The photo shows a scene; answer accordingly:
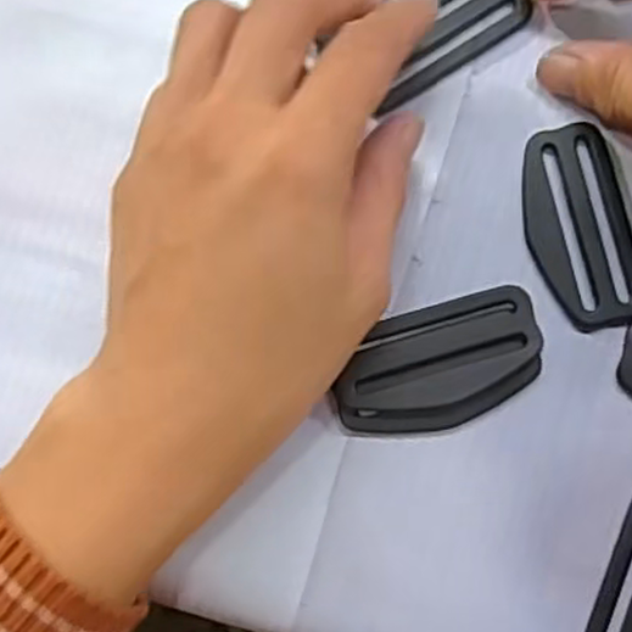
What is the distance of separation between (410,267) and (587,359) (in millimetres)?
58

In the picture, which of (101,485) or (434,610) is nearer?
(101,485)

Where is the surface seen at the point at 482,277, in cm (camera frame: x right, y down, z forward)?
(4.9, -1.1, 26.5)

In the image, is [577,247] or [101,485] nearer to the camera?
[101,485]

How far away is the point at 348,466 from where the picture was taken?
0.841 ft

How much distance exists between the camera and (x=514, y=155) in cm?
27.1

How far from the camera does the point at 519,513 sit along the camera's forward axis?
0.821 ft

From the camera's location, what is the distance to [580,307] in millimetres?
260

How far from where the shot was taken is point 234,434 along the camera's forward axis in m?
0.206

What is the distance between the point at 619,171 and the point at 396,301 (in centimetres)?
7.6

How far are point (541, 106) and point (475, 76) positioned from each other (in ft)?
0.071

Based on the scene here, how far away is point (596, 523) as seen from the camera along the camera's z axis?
25.1 cm

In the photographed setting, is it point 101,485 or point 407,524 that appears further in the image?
point 407,524

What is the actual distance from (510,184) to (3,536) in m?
0.172

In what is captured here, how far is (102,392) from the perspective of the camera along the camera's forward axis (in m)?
0.213

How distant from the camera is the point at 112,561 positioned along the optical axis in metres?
0.204

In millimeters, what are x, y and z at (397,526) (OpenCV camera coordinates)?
(23, 60, 250)

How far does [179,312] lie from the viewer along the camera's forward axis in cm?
20.7

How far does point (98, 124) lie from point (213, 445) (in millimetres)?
126

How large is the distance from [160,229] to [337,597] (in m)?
0.114

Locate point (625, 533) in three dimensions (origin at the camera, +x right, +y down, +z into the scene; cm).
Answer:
(8.8, 6.2, 25.0)
